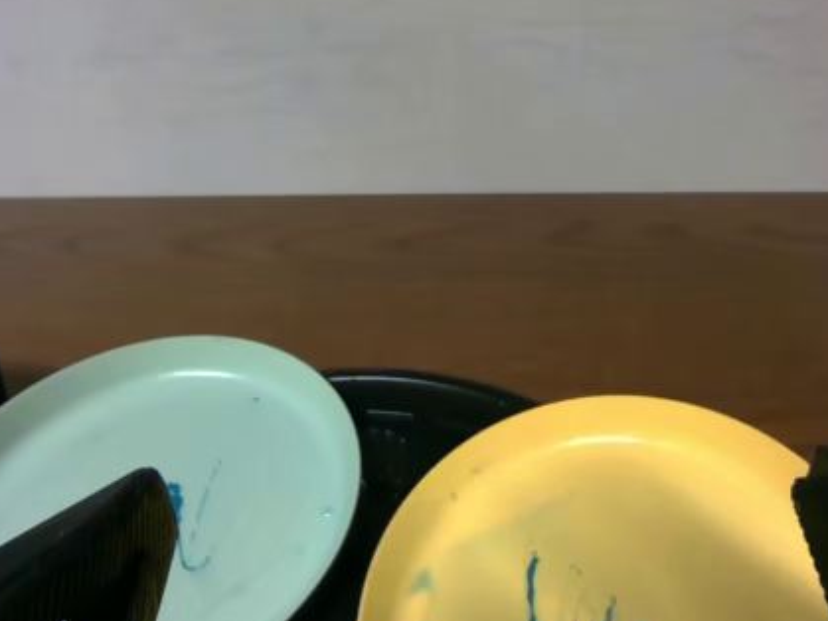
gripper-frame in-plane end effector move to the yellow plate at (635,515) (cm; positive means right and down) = 6.8, 12.9
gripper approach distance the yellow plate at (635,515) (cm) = 12.8
